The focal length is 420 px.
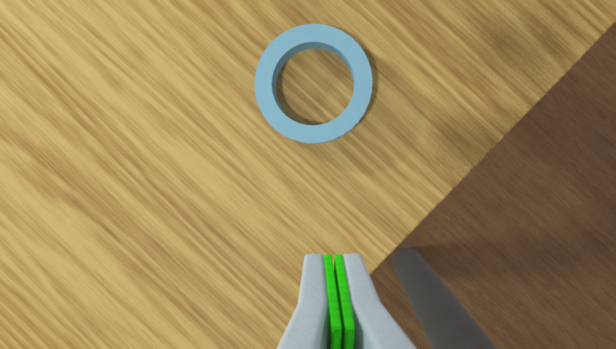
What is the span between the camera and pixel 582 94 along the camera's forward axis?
1219 mm

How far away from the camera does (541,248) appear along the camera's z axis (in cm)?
124.3

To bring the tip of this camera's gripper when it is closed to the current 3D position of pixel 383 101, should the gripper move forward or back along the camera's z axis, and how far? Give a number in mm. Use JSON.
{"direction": "forward", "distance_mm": 279}

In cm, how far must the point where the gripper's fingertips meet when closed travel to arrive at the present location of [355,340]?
2.6

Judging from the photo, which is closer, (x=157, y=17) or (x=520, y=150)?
(x=157, y=17)

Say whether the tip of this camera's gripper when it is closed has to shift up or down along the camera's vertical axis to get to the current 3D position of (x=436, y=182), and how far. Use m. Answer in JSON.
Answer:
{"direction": "up", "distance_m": 0.024}

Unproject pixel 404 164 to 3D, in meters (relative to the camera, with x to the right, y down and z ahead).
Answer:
(0.093, -0.009, 0.404)

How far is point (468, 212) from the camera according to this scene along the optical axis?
49.49 inches

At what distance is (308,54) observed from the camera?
409mm

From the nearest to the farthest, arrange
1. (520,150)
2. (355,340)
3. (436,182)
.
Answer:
(355,340) → (436,182) → (520,150)

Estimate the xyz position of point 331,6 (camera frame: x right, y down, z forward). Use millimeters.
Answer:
(23, -162, 405)

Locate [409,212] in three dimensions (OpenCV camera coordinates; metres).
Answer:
(0.098, 0.037, 0.406)

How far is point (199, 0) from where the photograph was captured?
0.416 meters

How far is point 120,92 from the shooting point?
426 mm

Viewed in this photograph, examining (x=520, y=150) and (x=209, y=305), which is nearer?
(x=209, y=305)

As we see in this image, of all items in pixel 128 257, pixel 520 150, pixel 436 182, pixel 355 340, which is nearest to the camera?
pixel 355 340

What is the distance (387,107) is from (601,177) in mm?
1129

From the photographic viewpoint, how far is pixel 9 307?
44.3cm

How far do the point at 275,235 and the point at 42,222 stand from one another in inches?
9.63

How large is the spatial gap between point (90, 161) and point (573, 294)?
4.396ft

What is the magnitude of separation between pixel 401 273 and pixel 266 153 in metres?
0.798

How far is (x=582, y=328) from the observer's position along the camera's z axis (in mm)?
1241

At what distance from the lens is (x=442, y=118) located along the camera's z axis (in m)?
0.400

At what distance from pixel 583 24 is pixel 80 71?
0.487 metres

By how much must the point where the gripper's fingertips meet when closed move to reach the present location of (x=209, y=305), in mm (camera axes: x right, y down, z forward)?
(-106, 100, 300)

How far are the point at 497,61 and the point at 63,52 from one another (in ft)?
1.406
